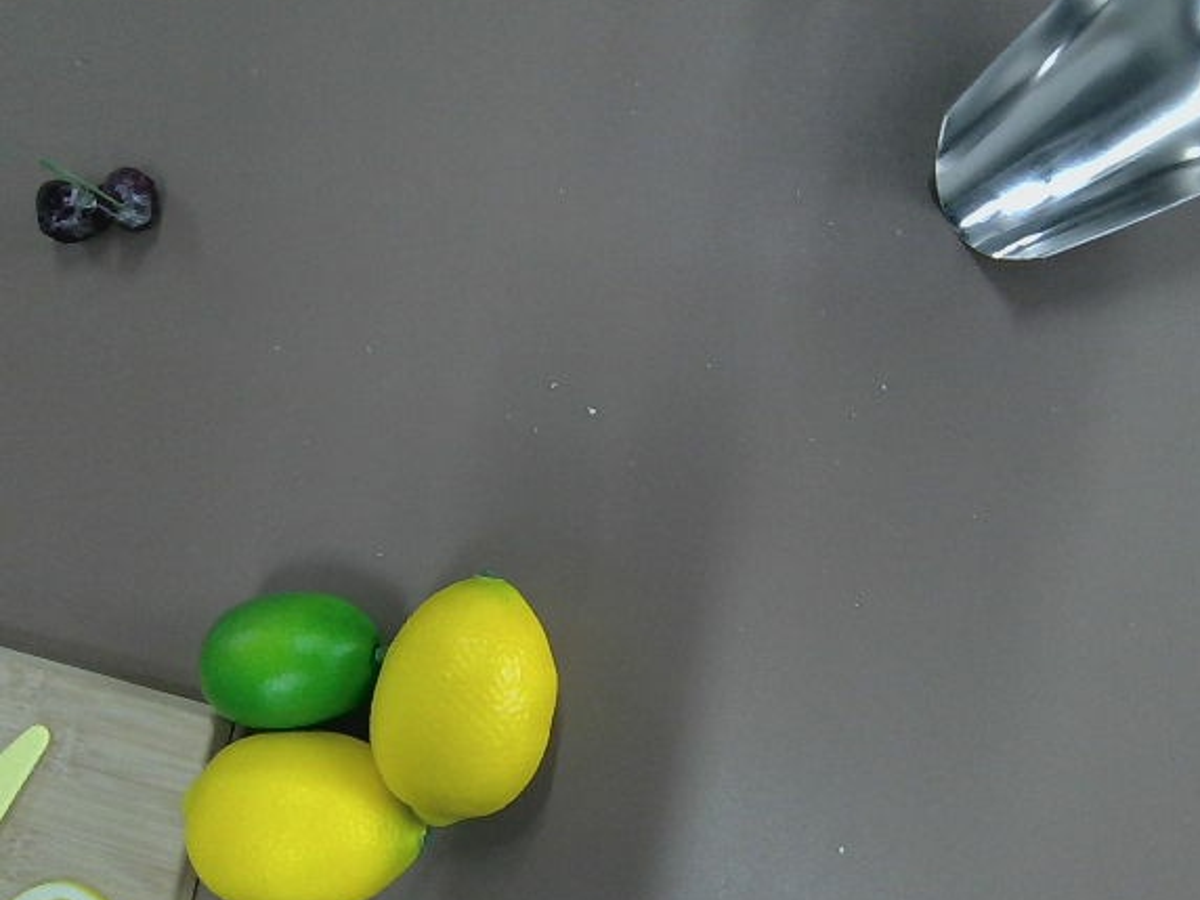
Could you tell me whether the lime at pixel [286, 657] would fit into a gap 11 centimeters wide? Yes.
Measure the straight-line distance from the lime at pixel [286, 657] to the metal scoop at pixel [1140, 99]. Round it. That's roughly 38 centimeters.
